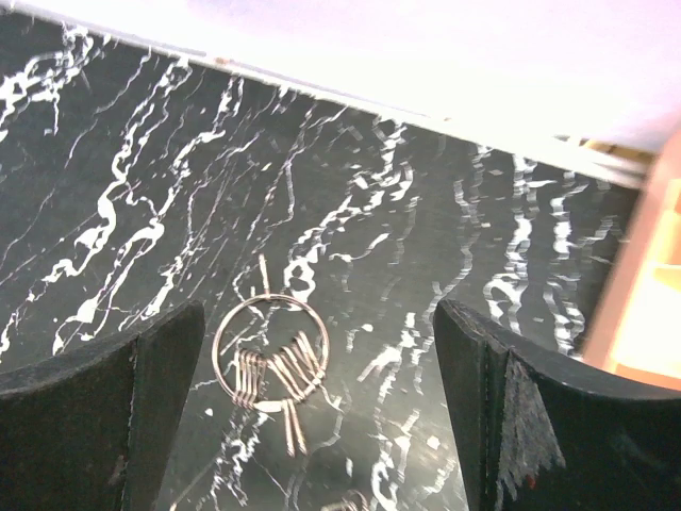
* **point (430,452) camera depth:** 28 cm
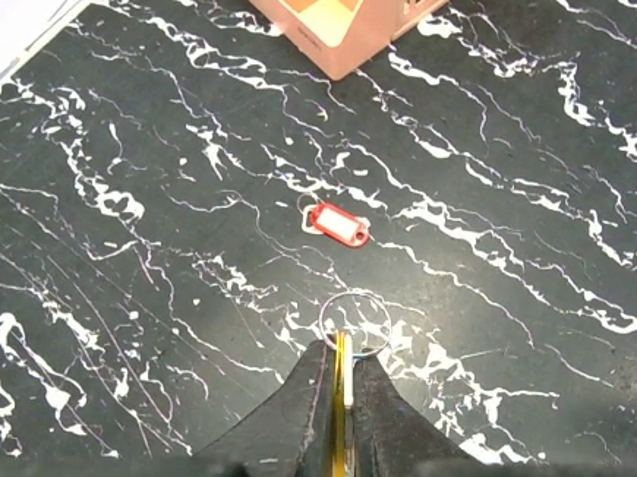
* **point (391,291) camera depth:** 43 cm
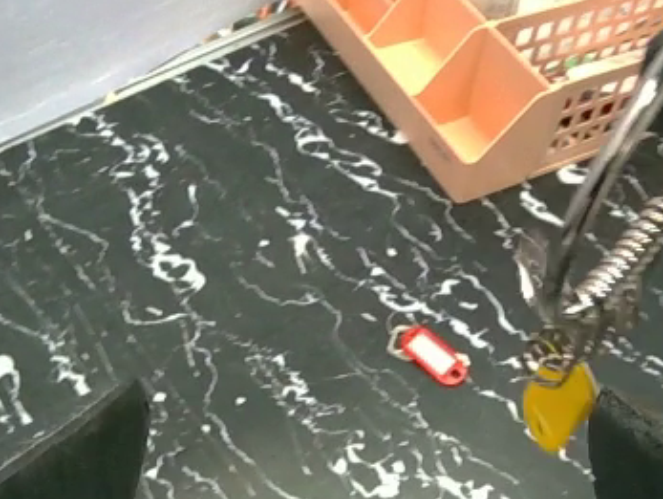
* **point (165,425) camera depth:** 44 cm
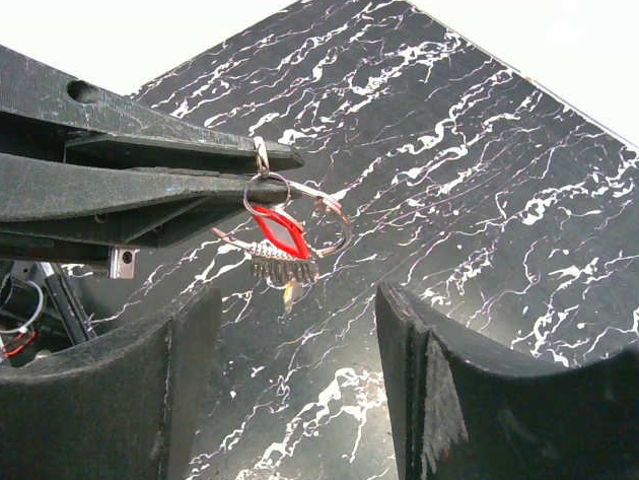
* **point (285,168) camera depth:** 17 cm
